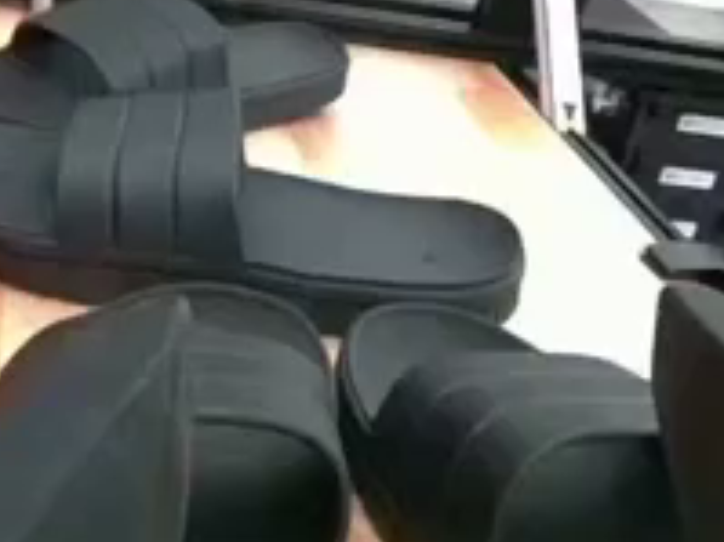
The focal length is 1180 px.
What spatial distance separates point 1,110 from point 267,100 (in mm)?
150

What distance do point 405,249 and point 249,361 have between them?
0.153 meters

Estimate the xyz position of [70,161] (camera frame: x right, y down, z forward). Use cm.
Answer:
(-11.1, -4.2, 44.2)

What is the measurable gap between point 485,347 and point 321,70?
280 millimetres

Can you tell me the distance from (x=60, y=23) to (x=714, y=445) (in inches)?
19.97

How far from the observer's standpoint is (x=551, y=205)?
2.059 ft

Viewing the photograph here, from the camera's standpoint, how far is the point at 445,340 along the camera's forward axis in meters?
0.415

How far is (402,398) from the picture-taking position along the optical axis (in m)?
0.366

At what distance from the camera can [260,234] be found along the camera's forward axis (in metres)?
0.471

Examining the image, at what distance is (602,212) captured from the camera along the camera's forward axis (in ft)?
2.097

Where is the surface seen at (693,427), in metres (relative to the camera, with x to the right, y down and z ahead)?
(0.027, 0.013, 0.099)

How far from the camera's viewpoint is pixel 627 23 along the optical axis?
0.914 metres

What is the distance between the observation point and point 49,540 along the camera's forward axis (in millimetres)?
68

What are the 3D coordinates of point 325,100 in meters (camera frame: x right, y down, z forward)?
(-0.021, -0.097, 0.660)

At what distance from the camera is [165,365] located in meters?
0.092

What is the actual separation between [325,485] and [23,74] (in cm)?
31.2

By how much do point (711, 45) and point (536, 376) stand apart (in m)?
0.637

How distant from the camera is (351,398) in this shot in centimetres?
39.1
